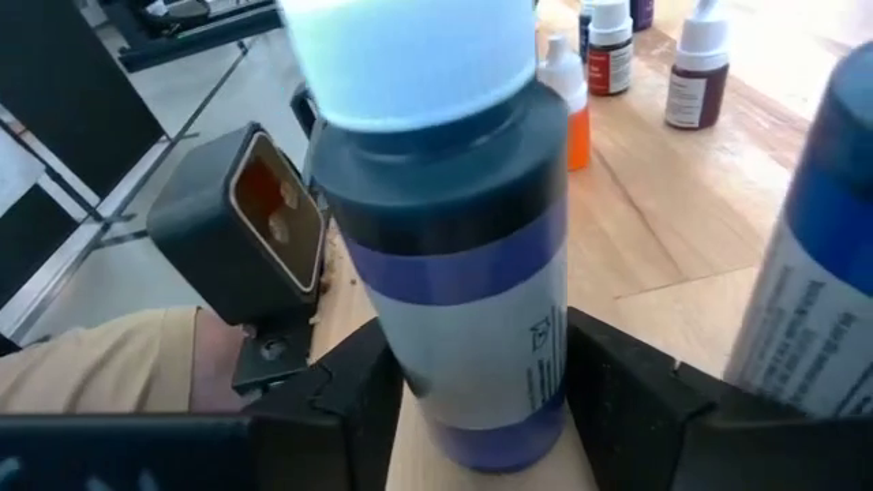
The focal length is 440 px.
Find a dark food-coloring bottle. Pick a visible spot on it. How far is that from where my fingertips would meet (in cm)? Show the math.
Where the fingertips would meet: pixel (482, 323), depth ≈ 10.9 cm
Dark food-coloring bottle: pixel (444, 233), depth ≈ 5.4 cm
Ahead = object depth − fingertip depth = 5.4 − 10.9 = -5.5 cm
Right of the fingertips ≈ -1.0 cm
Down from the fingertips ≈ -2.0 cm
Distance = √(ahead² + right² + down²) = √((-5.5)² + (-1.0)² + (-2.0)²) = 5.9 cm
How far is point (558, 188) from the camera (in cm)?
5.8
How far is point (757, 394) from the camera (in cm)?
6.4
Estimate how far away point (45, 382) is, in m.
0.48
